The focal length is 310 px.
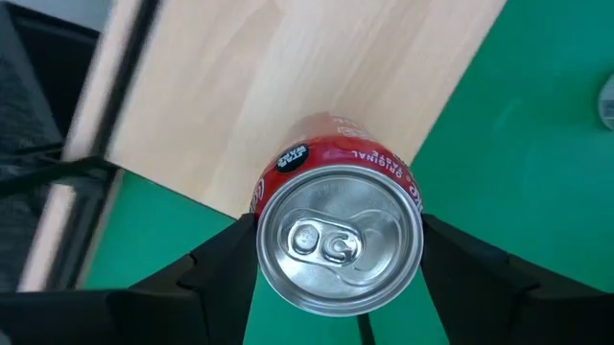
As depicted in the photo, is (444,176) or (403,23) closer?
(403,23)

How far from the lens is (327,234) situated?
0.10 meters

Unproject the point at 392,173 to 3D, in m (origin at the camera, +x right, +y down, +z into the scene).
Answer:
(0.027, -0.001, 0.102)

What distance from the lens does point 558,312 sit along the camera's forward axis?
2.02 inches

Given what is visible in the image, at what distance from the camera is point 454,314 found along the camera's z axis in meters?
0.08

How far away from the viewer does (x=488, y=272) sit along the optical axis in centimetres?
6.8

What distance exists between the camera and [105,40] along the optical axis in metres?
0.26

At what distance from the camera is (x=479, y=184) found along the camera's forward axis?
292 mm

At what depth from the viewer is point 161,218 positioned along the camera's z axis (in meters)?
0.29

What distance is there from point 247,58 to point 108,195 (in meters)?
0.18

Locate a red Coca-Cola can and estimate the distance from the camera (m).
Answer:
(342, 239), 0.104 m

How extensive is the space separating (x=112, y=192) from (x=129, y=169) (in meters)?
0.07

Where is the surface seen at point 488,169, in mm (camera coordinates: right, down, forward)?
(168, -6, 289)

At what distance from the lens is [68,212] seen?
270 millimetres

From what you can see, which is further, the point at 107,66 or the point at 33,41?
the point at 33,41

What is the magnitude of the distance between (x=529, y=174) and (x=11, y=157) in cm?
44.9

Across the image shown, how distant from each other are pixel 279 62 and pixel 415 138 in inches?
4.46

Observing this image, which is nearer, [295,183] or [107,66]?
[295,183]
